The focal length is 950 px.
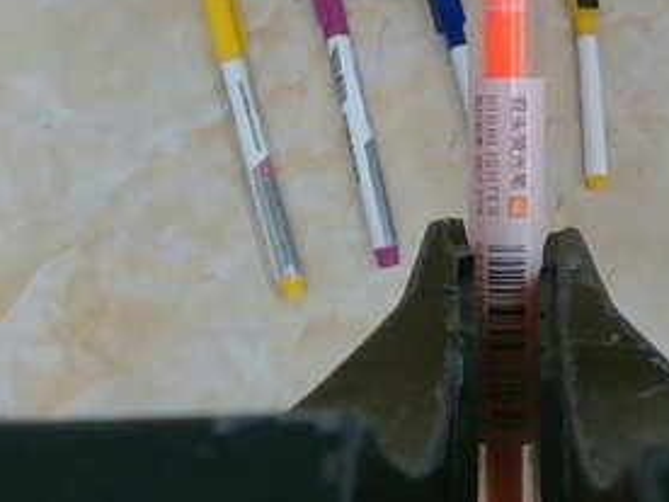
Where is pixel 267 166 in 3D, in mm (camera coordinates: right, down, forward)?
(-26, -34, 388)

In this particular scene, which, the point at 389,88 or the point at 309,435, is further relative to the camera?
the point at 389,88

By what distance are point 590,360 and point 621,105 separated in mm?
351

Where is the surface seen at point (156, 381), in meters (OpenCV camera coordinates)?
(-0.064, 0.047, 0.377)

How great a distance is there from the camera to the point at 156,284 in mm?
383

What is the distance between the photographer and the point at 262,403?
1.245 feet

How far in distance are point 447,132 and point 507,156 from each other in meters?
0.293

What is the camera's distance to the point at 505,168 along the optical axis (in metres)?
0.118

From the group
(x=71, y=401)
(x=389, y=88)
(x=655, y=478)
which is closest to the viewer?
(x=655, y=478)

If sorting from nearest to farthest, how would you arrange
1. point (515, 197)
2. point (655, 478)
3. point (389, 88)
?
point (655, 478) < point (515, 197) < point (389, 88)

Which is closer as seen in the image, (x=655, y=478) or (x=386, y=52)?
(x=655, y=478)

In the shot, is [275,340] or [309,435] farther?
[275,340]

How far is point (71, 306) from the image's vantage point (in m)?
0.379

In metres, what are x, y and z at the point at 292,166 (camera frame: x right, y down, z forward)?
(-0.017, -0.035, 0.397)

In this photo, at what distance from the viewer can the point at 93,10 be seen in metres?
0.401

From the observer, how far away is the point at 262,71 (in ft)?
1.323

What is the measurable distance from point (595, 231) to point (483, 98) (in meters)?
0.302

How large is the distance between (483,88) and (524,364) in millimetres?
41

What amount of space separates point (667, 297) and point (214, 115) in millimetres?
208

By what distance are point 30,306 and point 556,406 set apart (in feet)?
1.052

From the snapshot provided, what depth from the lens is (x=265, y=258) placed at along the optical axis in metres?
0.389

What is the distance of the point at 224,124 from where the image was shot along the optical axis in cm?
39.7

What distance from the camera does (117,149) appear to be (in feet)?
1.285
